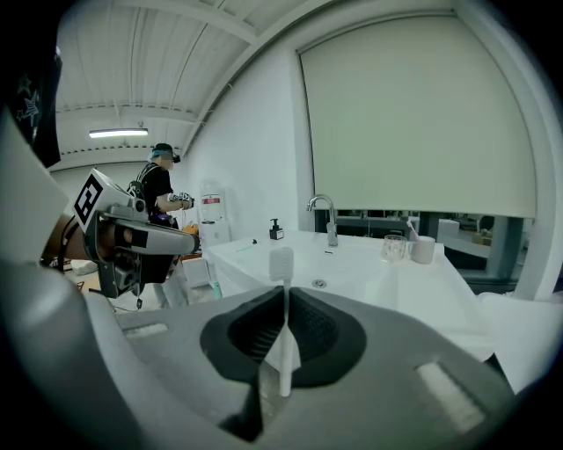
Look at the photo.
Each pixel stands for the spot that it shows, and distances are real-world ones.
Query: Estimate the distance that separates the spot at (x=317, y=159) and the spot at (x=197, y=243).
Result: about 97.3 centimetres
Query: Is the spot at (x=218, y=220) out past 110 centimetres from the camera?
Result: yep
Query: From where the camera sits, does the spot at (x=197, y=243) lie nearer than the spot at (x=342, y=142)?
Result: yep
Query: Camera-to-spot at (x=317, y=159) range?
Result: about 91.0 centimetres
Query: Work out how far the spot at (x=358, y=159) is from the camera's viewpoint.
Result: about 72.1 centimetres
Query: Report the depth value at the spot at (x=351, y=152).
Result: about 74.0 centimetres
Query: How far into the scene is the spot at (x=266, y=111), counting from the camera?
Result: about 93.5 centimetres
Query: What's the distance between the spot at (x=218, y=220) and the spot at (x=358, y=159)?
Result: about 149.2 centimetres
